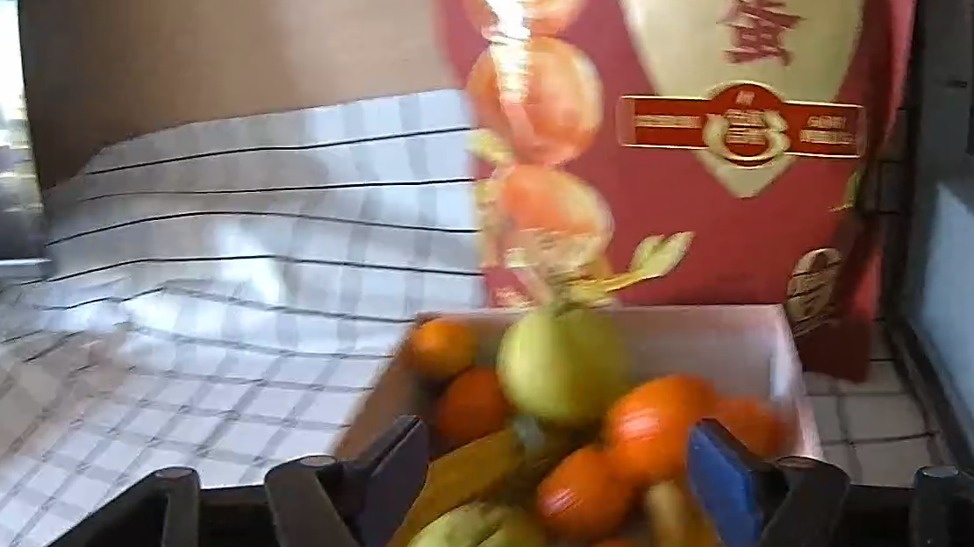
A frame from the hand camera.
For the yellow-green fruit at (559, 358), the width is 6.1 centimeters.
